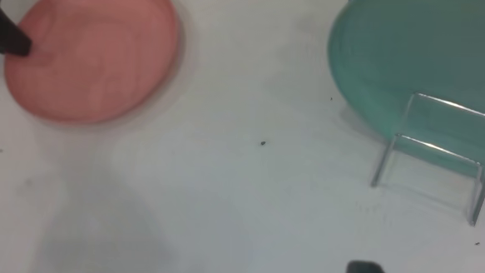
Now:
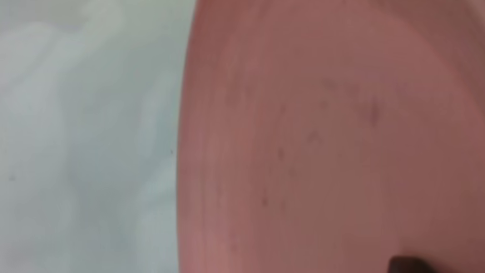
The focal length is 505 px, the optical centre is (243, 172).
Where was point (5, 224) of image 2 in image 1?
[27, 225]
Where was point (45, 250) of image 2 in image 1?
[68, 242]
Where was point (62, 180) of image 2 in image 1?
[78, 187]
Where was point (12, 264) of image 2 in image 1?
[37, 256]
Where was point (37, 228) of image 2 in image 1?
[59, 226]
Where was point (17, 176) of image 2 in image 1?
[34, 187]
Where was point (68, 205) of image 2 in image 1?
[86, 207]
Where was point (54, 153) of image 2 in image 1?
[68, 167]
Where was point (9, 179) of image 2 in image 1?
[26, 190]
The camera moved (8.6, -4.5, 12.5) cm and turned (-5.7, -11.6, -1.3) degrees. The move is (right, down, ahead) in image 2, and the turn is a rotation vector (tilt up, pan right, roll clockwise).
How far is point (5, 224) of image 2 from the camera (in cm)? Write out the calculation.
Same point in image 1: (27, 225)
Lens distortion: small
With the camera's turn undone = (27, 225) rotated by (5.7, 11.6, 1.3) degrees = (140, 169)
Parallax in x = 140 - 5 = 135 px
Pixels from centre = 140 - 243 = -103 px
Depth = (focal length * move right - pixels from centre * move ahead) / parallax = (505 * 8.6 - (-103) * 12.5) / 135 = (4343 - (-1287.5)) / 135 = 5630.5 / 135 = 41.7 cm
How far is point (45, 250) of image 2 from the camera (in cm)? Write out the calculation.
Same point in image 1: (68, 242)
Lens distortion: small
With the camera's turn undone = (68, 242) rotated by (5.7, 11.6, 1.3) degrees = (177, 186)
Parallax in x = 177 - 45 = 132 px
Pixels from centre = 177 - 243 = -66 px
Depth = (focal length * move right - pixels from centre * move ahead) / parallax = (505 * 8.6 - (-66) * 12.5) / 132 = (4343 - (-825)) / 132 = 5168 / 132 = 39.2 cm
